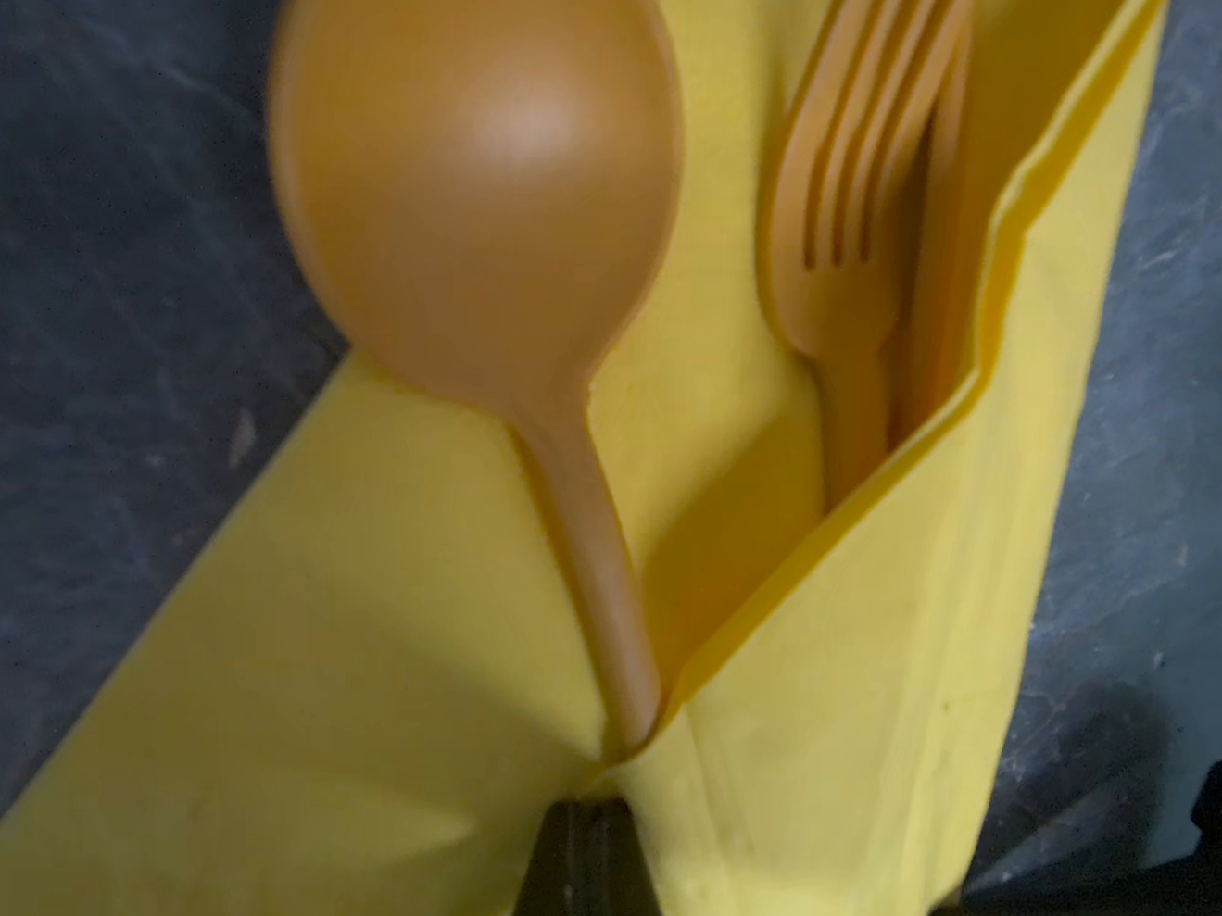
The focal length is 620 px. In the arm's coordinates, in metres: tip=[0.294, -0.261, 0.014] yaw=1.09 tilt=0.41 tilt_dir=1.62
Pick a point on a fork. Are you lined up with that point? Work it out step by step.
Fork: at (835, 209)
Where the gripper would land: (578, 841)
Offset right in the image: about 0.037 m
Offset up in the image: about 0.086 m
Image right, in the arm's axes = (cos(yaw), sin(yaw)) = (cos(1.09), sin(1.09)) = (0.462, 0.887)
Image up, in the arm's axes = (-sin(yaw), cos(yaw)) = (-0.887, 0.462)
Move = offset right * image right + offset up * image up = 0.037 * (0.462, 0.887) + 0.086 * (-0.887, 0.462) = (-0.059, 0.073) m
Goal = tip + move = (0.294, -0.261) + (-0.059, 0.073) = (0.235, -0.188) m
Distance to move = sqrt((-0.059)^2 + 0.073^2) = 0.094 m
Lined up (within 0.02 m)? 0.094 >= 0.02, so no
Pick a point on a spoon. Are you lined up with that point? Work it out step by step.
Spoon: at (476, 128)
Where the gripper would land: (578, 841)
Offset right in the image: about -0.012 m
Offset up in the image: about 0.091 m
Image right, in the arm's axes = (cos(yaw), sin(yaw)) = (cos(1.09), sin(1.09)) = (0.462, 0.887)
Image up, in the arm's axes = (-sin(yaw), cos(yaw)) = (-0.887, 0.462)
Move = offset right * image right + offset up * image up = -0.012 * (0.462, 0.887) + 0.091 * (-0.887, 0.462) = (-0.086, 0.031) m
Goal = tip + move = (0.294, -0.261) + (-0.086, 0.031) = (0.208, -0.230) m
Distance to move = sqrt((-0.086)^2 + 0.031^2) = 0.091 m
Lined up (within 0.02 m)? 0.091 >= 0.02, so no
